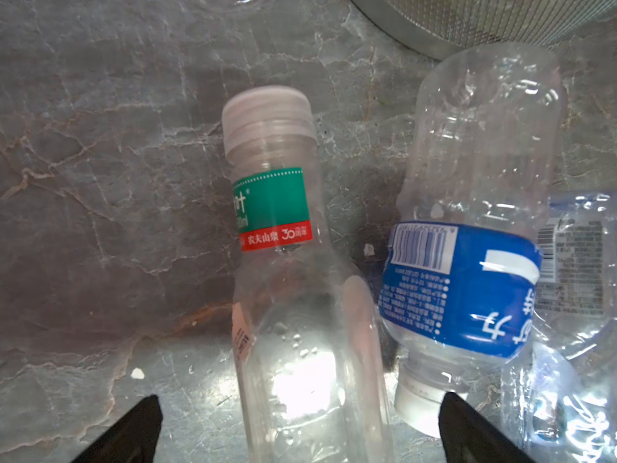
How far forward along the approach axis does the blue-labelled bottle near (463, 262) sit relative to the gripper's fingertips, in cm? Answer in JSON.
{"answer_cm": 3.6}

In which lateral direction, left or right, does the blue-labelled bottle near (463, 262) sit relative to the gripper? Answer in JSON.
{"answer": "right"}

